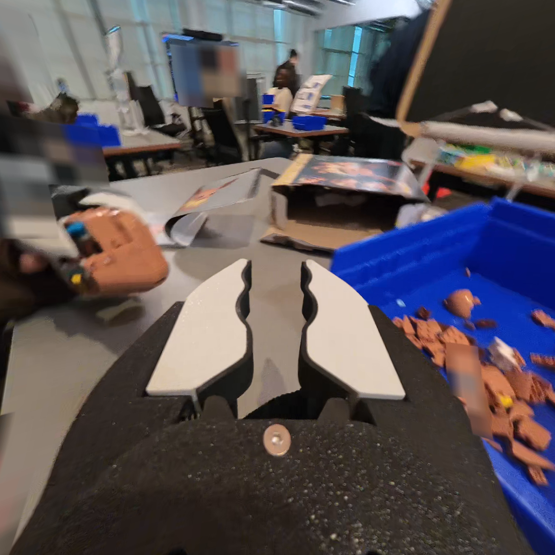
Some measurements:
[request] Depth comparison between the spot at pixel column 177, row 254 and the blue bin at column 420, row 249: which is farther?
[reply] The spot at pixel column 177, row 254, I'd say.
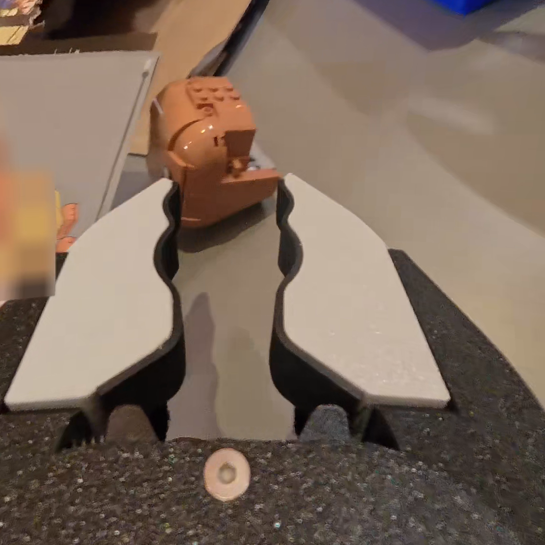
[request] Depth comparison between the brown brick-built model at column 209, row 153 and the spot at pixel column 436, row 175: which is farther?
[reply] The spot at pixel column 436, row 175, I'd say.
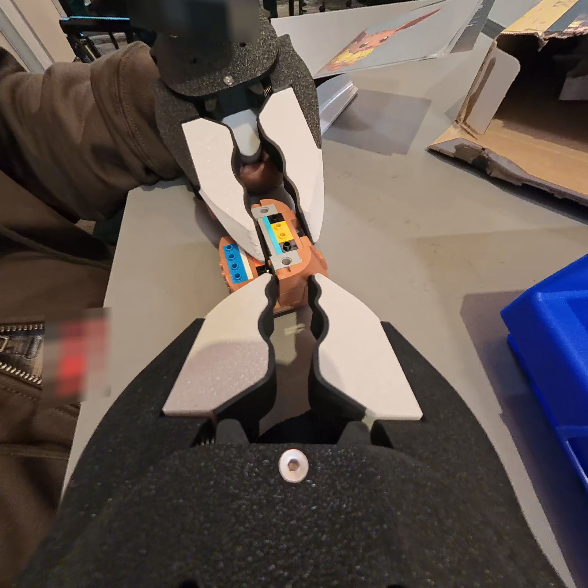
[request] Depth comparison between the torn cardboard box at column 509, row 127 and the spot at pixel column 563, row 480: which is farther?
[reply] The torn cardboard box at column 509, row 127, I'd say.
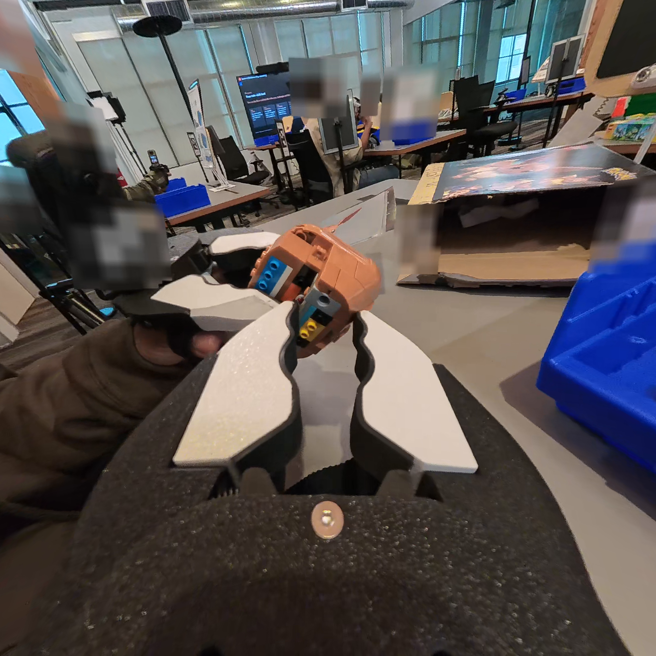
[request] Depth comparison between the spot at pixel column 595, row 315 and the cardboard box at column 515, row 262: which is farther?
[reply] The cardboard box at column 515, row 262, I'd say.
